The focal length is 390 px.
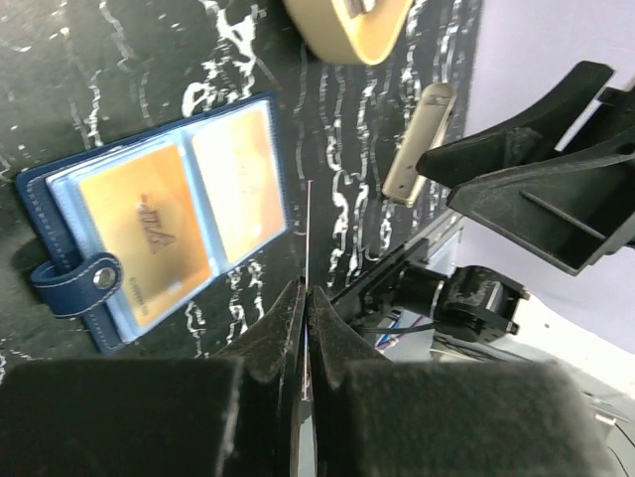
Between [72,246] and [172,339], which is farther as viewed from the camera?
[172,339]

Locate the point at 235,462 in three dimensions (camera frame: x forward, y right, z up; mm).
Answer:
(43, -8, -24)

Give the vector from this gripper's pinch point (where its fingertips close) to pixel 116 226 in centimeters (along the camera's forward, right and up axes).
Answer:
(3.4, -9.0, 2.6)

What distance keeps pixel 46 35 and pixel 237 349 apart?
0.153m

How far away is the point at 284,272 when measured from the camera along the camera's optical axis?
32.3 centimetres

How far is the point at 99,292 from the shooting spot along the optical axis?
6.64 inches

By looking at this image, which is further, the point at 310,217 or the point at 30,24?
the point at 310,217

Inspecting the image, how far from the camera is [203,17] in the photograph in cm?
20.6

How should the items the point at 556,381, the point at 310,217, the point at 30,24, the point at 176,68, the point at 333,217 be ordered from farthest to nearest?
the point at 333,217, the point at 310,217, the point at 176,68, the point at 30,24, the point at 556,381

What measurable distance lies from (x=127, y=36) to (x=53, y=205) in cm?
8.4

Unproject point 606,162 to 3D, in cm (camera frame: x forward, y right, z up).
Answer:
(17.9, 13.8, 3.7)

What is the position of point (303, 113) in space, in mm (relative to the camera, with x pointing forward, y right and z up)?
(292, -6, 96)

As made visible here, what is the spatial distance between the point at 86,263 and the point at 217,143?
0.319 ft

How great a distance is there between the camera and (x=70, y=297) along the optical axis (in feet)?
0.529

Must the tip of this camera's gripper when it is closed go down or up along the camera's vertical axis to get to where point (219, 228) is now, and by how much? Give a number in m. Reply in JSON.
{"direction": "up", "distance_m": 0.027}

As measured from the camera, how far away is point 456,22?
497mm

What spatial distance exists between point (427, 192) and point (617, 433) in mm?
469

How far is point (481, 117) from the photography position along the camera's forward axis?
2.117 feet

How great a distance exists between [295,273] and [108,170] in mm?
189

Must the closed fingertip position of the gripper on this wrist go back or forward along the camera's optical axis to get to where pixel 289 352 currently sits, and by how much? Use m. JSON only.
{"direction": "back", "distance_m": 0.067}

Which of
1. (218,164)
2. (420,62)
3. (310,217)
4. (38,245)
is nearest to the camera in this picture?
(38,245)

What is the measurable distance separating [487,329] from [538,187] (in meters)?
0.290

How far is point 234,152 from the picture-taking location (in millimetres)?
233

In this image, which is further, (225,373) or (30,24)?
(30,24)

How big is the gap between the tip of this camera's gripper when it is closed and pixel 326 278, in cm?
23.6

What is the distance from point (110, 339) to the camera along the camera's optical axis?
0.667ft

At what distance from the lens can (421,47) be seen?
1.402ft
